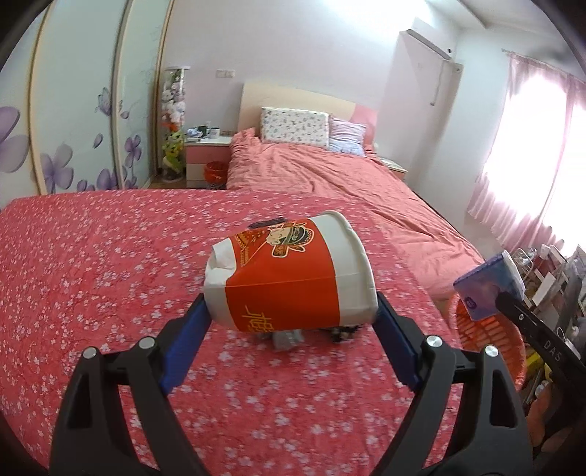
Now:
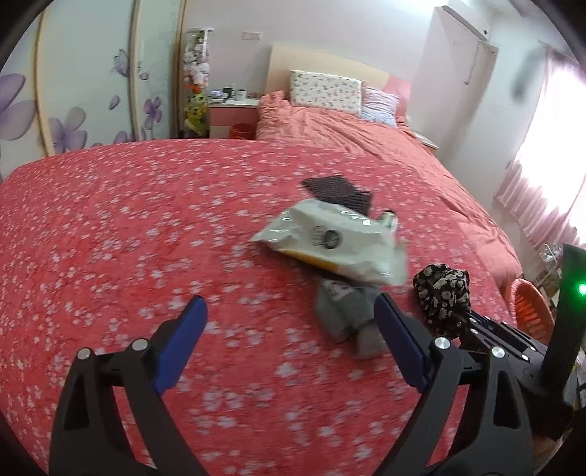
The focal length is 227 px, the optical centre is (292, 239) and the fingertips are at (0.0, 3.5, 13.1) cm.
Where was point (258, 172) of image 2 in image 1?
[216, 219]
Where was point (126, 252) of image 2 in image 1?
[121, 281]
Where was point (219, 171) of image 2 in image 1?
[186, 219]
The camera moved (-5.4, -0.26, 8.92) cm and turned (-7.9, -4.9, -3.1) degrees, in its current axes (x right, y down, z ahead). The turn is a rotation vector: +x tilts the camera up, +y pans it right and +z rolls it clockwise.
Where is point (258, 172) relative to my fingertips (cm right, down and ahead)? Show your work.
Same point in image 1: (216, 219)
Lens distortion: too large to triangulate
Depth by eye ≈ 31.6 cm
Right of the camera ≈ -4.9 cm
Down from the camera ≈ -9.7 cm
From the fingertips = (right, down, depth) − fingertips = (-4.9, -9.7, 31.6) − (0.0, 3.5, 13.1) = (-4.9, -13.2, 18.5) cm
Between the fingers? no
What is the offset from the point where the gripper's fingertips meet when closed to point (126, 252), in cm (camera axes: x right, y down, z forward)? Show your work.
Same point in image 1: (121, 281)
Lens distortion: too large to triangulate
Depth by eye ≈ 17.9 cm
Right of the camera ≈ -16.4 cm
Down from the camera ≈ 1.3 cm
From the fingertips = (right, down, depth) − fingertips = (-16.4, 1.3, 17.9) − (0.0, 3.5, 13.1) = (-16.4, -2.2, 4.8) cm
Between the fingers? no
